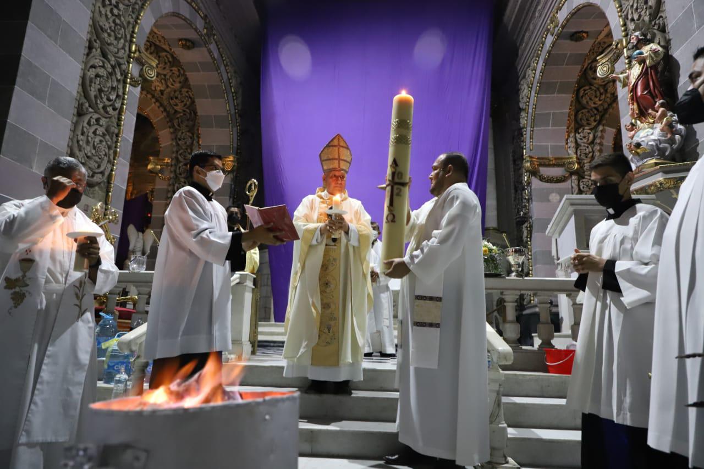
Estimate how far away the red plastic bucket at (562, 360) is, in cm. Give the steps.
Opposite edges: (544, 350), (576, 350)
Real span: about 27.0 cm
Span in pixels = 576 - 544 = 32 px
Focal length: about 460 px
Depth = focal length * real span / span in pixels = 460 * 27.0 / 32 = 388.1 cm
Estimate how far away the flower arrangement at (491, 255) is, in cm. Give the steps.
Opposite edges: (487, 240), (488, 275)
Real span: about 34.9 cm
Span in pixels = sqrt((488 - 487)^2 + (275 - 240)^2) = 35 px
Depth = focal length * real span / span in pixels = 460 * 34.9 / 35 = 458.7 cm
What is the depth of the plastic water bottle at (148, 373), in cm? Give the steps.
Opposite edges: (150, 362), (146, 383)
Real span: about 19.7 cm
Span in pixels = sqrt((150 - 146)^2 + (383 - 362)^2) = 21 px
Depth = focal length * real span / span in pixels = 460 * 19.7 / 21 = 431.5 cm
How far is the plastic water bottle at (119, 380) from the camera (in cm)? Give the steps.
Opposite edges: (122, 365), (118, 397)
Real span: about 25.3 cm
Span in pixels = sqrt((122 - 118)^2 + (397 - 365)^2) = 32 px
Depth = focal length * real span / span in pixels = 460 * 25.3 / 32 = 363.7 cm
